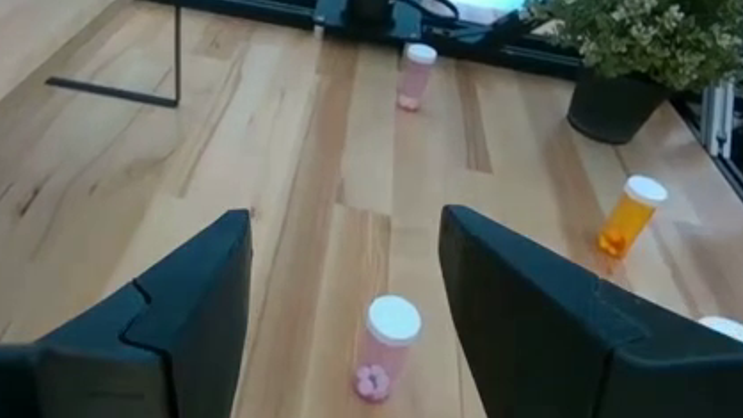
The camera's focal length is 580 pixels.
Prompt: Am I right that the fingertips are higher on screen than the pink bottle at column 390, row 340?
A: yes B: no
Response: A

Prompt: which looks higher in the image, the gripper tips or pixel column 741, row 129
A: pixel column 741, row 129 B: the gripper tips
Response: A

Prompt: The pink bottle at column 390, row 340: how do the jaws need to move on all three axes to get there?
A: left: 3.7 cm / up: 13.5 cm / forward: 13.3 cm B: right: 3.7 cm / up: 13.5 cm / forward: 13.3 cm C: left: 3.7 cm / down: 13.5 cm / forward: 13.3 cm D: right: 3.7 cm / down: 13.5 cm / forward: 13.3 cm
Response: D

